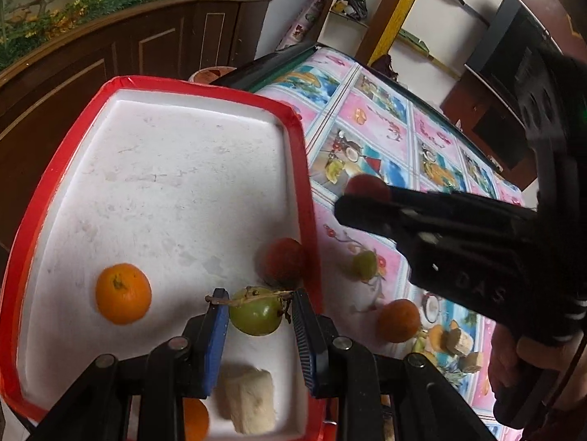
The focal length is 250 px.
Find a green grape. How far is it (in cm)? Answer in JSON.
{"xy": [256, 316], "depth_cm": 10.7}
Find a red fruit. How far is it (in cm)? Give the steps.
Location: (284, 256)
Edges: (260, 263), (304, 263)
Size in pixels = 304 - 260 = 44 px
Real size ≈ 2.9 cm
Depth = focal length * real size / size in pixels = 250 * 2.9 / 44 = 16.5 cm
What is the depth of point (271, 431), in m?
0.121
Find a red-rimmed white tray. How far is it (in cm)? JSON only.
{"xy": [59, 183], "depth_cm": 14.5}
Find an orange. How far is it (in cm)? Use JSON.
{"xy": [123, 293], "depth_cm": 11.4}
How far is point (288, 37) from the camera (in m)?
1.140
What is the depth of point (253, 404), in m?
0.108
